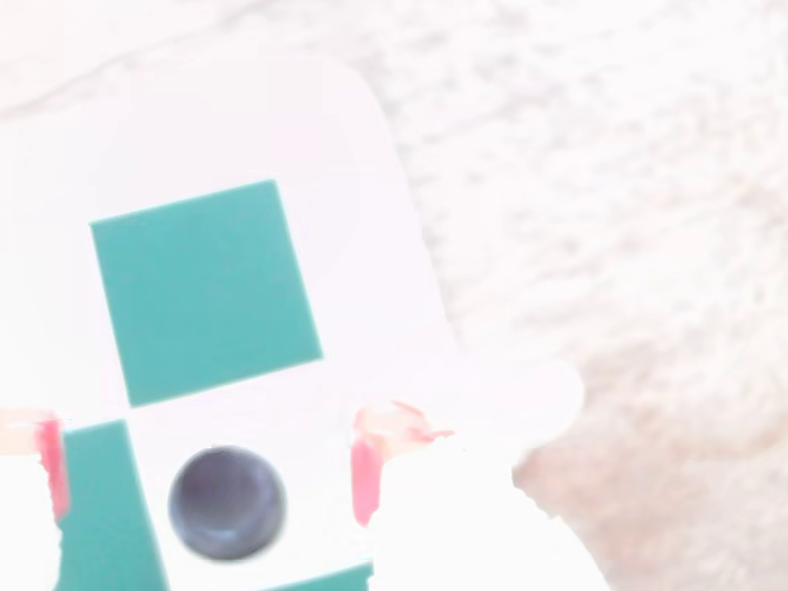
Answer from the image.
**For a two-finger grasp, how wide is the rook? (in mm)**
20 mm

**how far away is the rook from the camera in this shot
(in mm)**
172 mm

